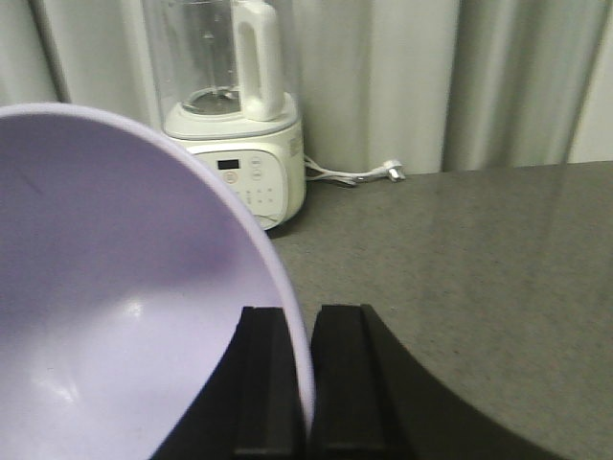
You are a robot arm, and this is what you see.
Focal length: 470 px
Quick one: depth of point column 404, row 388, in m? 0.079
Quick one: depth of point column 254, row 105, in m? 0.648
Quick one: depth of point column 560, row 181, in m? 0.804
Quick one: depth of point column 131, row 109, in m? 0.797
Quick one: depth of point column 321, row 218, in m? 0.743
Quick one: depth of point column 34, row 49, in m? 0.735
